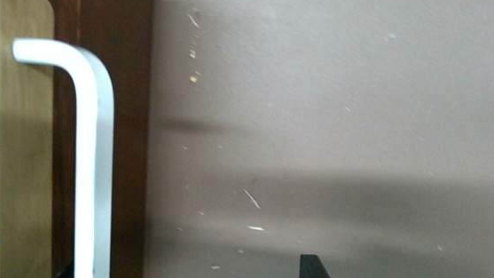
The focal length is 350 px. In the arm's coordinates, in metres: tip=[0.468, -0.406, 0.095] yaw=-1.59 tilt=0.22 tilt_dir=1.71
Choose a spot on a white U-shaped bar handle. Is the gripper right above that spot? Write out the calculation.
White U-shaped bar handle: pixel (85, 67)
Spot straight below the gripper: (236, 198)
Offset right in the image ≈ -0.027 m
Offset up in the image ≈ 0.091 m
Image right, in the arm's axes = (cos(yaw), sin(yaw)) = (cos(-1.59), sin(-1.59)) = (-0.019, -1.000)
Image up, in the arm's axes = (-sin(yaw), cos(yaw)) = (1.000, -0.019)
Move = offset right × image right + offset up × image up = -0.027 × (-0.019, -1.000) + 0.091 × (1.000, -0.019) = (0.092, 0.025) m
New position = tip + move = (0.468, -0.406) + (0.092, 0.025) = (0.560, -0.381) m
Length of the move = √(0.092² + 0.025²) = 0.095 m
Lined up (within 0.02 m)? 0.095 ≥ 0.02, so no
